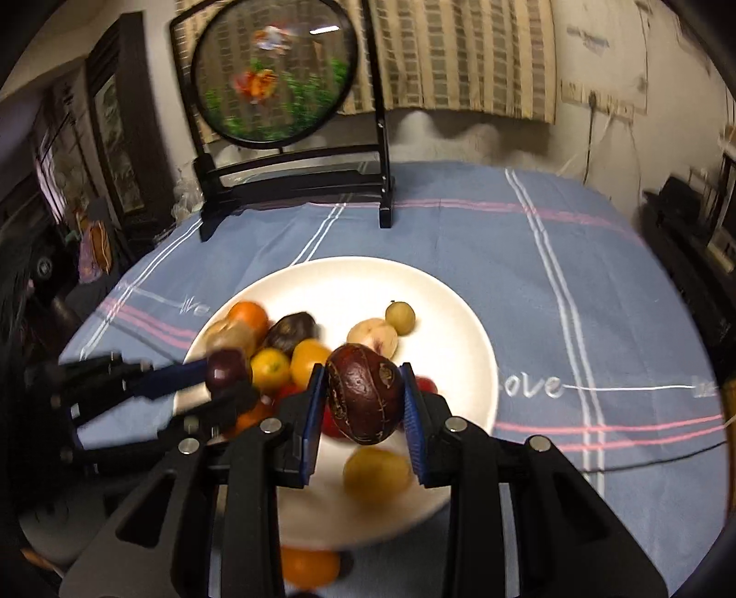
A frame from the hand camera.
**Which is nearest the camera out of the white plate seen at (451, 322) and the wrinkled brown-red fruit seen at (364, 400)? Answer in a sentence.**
It's the wrinkled brown-red fruit.

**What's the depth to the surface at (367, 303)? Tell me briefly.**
Close to 26.8 cm.

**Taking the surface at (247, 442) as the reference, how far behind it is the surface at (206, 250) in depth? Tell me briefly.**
35.1 cm, approximately.

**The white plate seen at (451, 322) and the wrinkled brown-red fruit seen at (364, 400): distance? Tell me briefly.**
Roughly 14.8 cm in a straight line.

